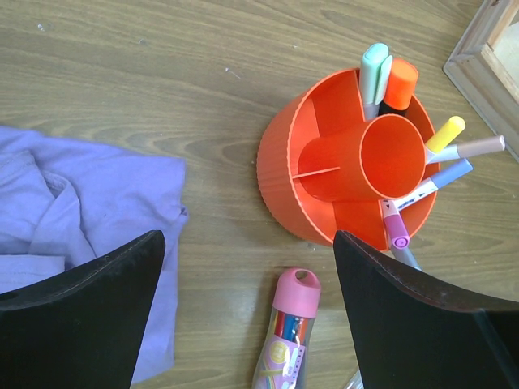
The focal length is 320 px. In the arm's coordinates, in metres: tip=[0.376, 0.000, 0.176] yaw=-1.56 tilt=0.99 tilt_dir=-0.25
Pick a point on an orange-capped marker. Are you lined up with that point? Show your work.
Orange-capped marker: at (402, 80)
Going straight down, the gripper lands at: (194, 228)
Offset right in the picture ≈ 0.134 m
Offset up in the picture ≈ 0.112 m
Picture right, in the arm's axes = (cos(yaw), sin(yaw)) = (cos(-1.56), sin(-1.56)) = (0.011, -1.000)
Picture up, in the arm's axes = (-sin(yaw), cos(yaw)) = (1.000, 0.011)
Move = offset right × picture right + offset up × picture up = 0.134 × (0.011, -1.000) + 0.112 × (1.000, 0.011) = (0.113, -0.133) m
Target = tip + move = (0.376, 0.000) + (0.113, -0.133) = (0.489, -0.133) m
Length of the move = √(0.113² + (-0.133)²) = 0.175 m
Lined up (within 0.02 m)? 0.175 ≥ 0.02, so no
